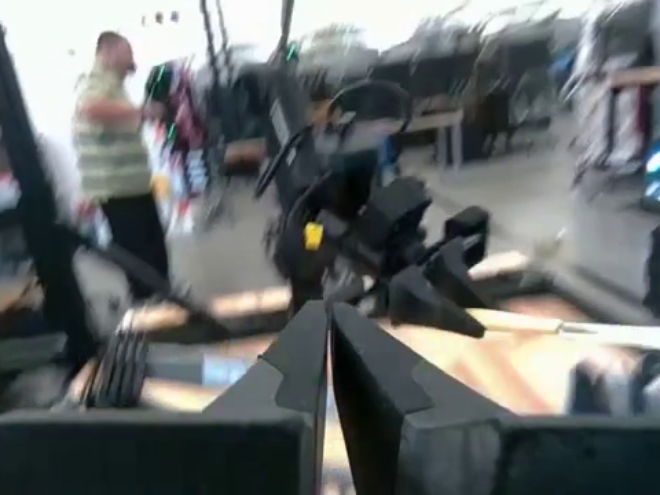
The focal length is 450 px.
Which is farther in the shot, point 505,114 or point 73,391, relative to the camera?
point 505,114

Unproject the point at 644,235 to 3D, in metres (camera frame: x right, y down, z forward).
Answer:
(1.871, -0.071, 2.854)

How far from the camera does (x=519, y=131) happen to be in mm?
5012

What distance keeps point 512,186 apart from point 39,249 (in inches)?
173.98

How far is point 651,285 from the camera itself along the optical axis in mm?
1903

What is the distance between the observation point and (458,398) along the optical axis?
0.064 meters

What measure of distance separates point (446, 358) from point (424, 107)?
485.0 cm

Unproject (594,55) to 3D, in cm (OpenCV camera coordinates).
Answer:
(212.0, -154.7, 379.3)

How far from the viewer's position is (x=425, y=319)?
39.4 cm

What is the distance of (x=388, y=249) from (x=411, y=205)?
0.046 m

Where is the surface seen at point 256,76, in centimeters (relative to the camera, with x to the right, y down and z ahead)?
(-10.4, -24.0, 61.8)

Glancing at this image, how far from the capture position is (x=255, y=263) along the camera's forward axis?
3.154m

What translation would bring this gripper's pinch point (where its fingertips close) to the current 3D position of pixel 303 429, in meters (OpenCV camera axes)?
(-0.002, -0.003, -0.074)

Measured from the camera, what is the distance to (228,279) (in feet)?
9.592

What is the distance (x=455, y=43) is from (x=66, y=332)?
16.629ft

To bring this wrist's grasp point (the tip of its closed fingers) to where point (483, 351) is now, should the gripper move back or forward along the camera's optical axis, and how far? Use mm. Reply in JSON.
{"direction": "forward", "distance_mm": 467}

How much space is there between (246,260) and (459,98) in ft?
10.337

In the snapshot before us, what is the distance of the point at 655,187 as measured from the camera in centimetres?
319.3

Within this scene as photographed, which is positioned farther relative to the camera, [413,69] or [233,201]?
[413,69]

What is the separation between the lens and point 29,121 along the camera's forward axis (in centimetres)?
56.3

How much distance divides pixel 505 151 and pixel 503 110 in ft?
1.500

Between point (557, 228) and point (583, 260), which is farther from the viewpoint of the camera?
point (557, 228)

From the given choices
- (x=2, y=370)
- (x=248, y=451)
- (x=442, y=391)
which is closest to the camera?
(x=248, y=451)

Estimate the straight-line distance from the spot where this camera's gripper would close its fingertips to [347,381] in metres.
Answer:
0.025

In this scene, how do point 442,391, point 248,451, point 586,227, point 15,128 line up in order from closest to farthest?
point 248,451 < point 442,391 < point 15,128 < point 586,227

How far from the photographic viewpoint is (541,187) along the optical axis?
4.284 meters

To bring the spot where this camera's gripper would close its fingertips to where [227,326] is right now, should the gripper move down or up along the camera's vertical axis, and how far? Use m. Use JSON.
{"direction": "down", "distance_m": 0.104}
